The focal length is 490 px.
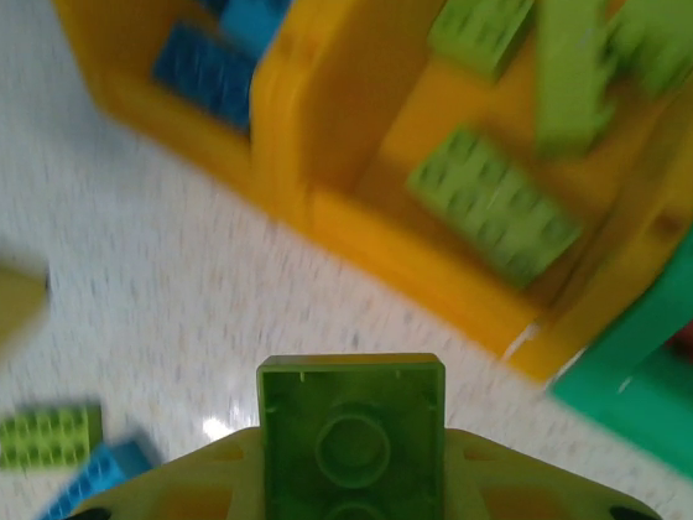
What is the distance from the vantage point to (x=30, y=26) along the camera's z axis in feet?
1.005

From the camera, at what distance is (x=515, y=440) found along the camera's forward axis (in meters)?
0.195

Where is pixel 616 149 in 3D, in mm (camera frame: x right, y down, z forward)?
(107, -44, 191)

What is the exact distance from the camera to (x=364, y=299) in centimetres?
22.1

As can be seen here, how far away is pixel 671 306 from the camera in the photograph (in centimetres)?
11.6

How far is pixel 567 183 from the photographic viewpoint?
0.195m

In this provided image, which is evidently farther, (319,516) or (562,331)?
(562,331)

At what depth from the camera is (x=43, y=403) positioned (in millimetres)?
273

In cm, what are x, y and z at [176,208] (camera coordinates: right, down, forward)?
(-9.0, -2.7, 25.8)

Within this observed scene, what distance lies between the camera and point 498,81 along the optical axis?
0.208 metres

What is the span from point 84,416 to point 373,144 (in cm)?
20.5

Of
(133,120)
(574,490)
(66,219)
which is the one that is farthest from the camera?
(66,219)

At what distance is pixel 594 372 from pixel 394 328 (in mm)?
90

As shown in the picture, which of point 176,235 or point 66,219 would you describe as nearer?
point 176,235

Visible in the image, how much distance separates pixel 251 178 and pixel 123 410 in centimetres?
15.2

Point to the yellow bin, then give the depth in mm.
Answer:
(428, 277), 172 mm

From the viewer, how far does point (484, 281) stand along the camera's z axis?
0.164 metres

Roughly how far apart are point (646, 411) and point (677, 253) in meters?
0.055
